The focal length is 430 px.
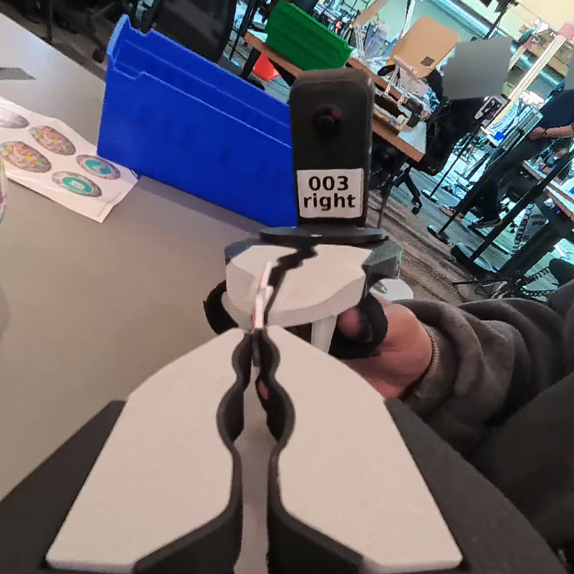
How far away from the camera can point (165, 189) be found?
0.521 m

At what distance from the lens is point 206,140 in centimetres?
50.5

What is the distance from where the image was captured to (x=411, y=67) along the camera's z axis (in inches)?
97.57

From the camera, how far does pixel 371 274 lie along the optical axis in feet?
0.625

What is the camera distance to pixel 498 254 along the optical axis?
4471 millimetres

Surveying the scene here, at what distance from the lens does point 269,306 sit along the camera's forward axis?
0.497 feet

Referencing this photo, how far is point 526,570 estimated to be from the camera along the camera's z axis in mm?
57

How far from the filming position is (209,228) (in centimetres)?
50.3
